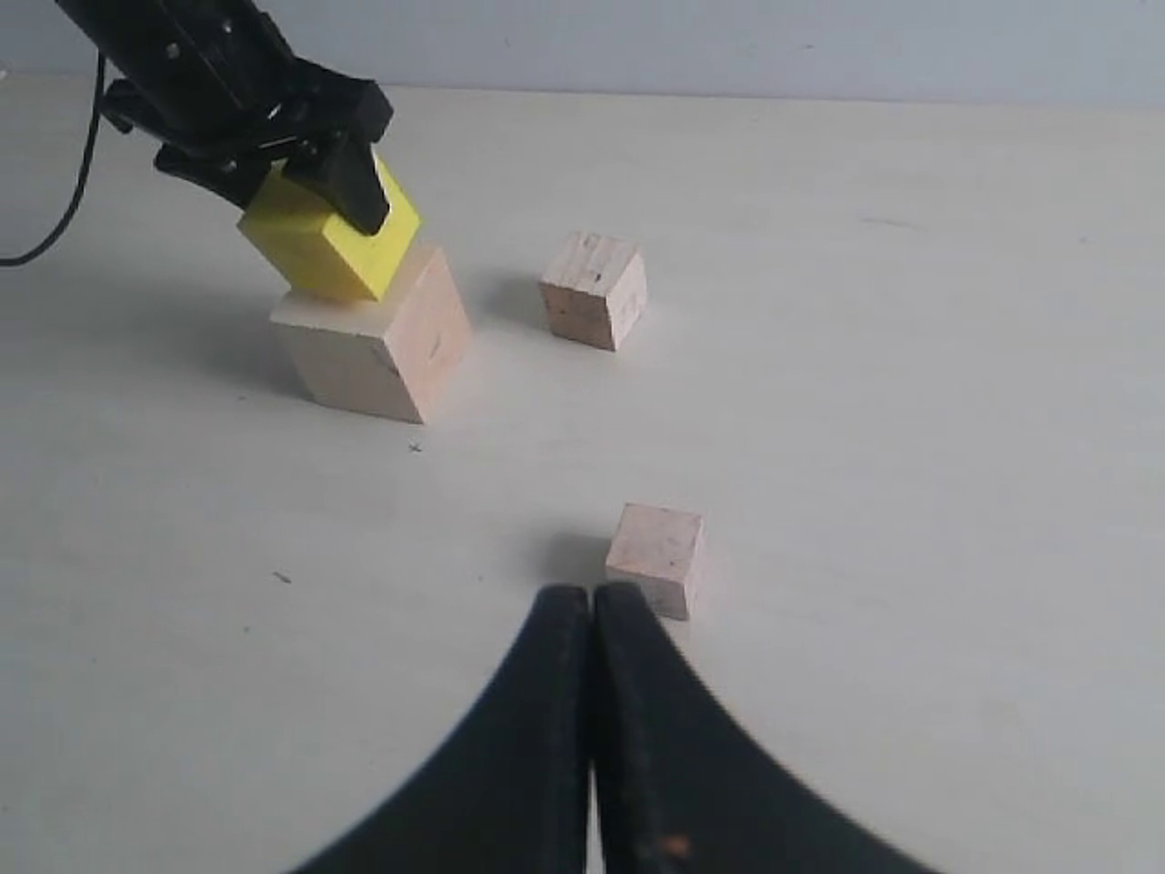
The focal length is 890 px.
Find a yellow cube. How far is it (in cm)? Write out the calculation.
Pixel: (288, 223)
Edge pixels: (263, 186), (403, 256)
Span in the image = sqrt((403 - 263)^2 + (256 - 186)^2) = 157 px
Physical span: about 8.3 cm
Distance from the camera = focal length * physical span / span in the image = 890 * 8.3 / 157 = 47.1 cm
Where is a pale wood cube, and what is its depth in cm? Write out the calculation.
Pixel: (596, 281)
Edge pixels: (579, 342), (609, 239)
Span in the image = sqrt((609 - 579)^2 + (342 - 239)^2) = 107 px
Physical span: about 6.8 cm
Distance from the camera = focal length * physical span / span in the image = 890 * 6.8 / 107 = 56.6 cm
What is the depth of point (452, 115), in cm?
78.0
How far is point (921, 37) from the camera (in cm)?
64.5
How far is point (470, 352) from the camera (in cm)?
59.5
